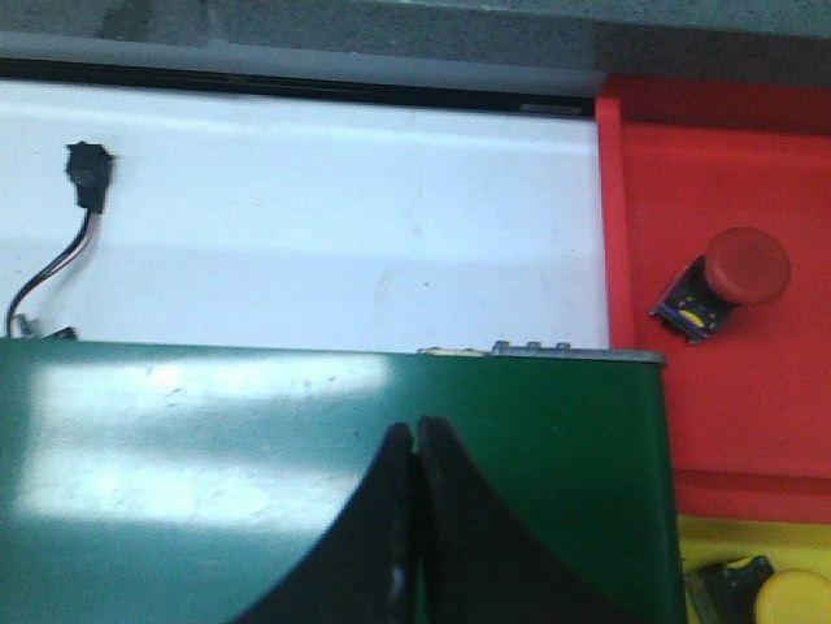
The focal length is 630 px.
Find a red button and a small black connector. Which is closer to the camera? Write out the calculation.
Red button: at (745, 260), depth ~ 28.5 cm
Small black connector: at (91, 163), depth ~ 35.8 cm
Depths: 28.5 < 35.8
Closer: red button
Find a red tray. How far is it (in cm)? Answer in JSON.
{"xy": [703, 159], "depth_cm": 38.6}
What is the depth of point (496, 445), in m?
0.263
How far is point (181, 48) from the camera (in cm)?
35.5
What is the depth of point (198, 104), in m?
0.389
